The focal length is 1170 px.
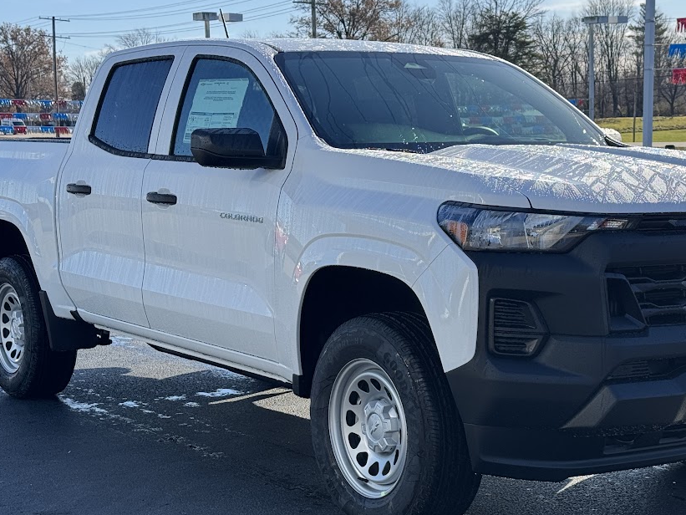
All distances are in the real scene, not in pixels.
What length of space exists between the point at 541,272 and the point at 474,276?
0.77 feet

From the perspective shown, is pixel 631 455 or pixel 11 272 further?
pixel 11 272

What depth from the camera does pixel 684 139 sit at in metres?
60.0

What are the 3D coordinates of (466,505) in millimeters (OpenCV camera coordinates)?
(470, 943, 4410)

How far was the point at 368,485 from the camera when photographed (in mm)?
4665

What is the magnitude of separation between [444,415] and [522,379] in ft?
1.40

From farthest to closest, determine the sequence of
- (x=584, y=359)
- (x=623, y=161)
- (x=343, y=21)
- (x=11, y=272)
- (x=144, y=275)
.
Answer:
(x=343, y=21), (x=11, y=272), (x=144, y=275), (x=623, y=161), (x=584, y=359)

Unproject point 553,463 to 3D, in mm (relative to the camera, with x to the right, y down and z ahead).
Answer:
(725, 710, 3980)

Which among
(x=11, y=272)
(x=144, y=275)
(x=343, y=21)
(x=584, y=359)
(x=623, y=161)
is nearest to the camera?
(x=584, y=359)

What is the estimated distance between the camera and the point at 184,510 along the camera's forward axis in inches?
197

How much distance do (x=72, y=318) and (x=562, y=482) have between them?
10.1ft

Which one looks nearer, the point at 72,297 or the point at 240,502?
the point at 240,502

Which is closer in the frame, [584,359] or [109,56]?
[584,359]

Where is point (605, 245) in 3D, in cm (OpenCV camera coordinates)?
(88, -4, 388)

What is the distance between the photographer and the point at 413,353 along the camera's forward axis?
429cm

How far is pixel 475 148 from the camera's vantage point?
4898 millimetres

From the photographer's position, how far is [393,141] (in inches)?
201

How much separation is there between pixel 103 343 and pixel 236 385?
39.9 inches

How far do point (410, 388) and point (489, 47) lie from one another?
230 ft

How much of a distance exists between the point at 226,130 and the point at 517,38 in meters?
69.3

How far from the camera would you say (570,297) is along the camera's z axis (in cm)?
385

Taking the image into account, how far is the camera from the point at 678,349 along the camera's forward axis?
3922 mm

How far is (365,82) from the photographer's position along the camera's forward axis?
17.9ft
